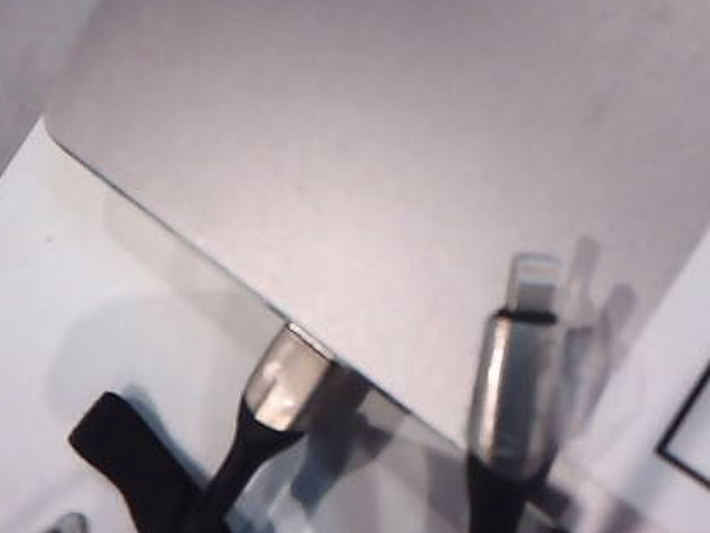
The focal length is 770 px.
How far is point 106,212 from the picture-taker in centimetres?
18.1

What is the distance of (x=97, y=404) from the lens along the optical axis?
160 mm

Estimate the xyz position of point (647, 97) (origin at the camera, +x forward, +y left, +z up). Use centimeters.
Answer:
(10.1, -3.9, 2.2)

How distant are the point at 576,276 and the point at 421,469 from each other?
1.73 inches

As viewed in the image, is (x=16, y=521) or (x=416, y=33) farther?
(x=16, y=521)

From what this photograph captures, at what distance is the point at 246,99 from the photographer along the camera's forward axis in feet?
0.450

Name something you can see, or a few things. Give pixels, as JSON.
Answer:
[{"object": "black tie band", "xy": [133, 453]}]

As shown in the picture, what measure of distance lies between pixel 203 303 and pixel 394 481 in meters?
0.056

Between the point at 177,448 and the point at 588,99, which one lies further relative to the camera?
the point at 177,448

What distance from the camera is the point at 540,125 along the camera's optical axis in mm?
108

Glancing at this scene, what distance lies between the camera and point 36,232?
192 mm

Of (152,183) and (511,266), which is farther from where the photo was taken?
(152,183)

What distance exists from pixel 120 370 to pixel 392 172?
8.2 centimetres

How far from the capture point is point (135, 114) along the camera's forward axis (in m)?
0.151

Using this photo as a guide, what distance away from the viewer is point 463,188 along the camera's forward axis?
0.112 metres

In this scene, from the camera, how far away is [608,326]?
0.098 metres

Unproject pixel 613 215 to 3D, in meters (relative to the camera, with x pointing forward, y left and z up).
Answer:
(0.100, -0.034, 0.007)

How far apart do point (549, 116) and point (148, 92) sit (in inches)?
3.18
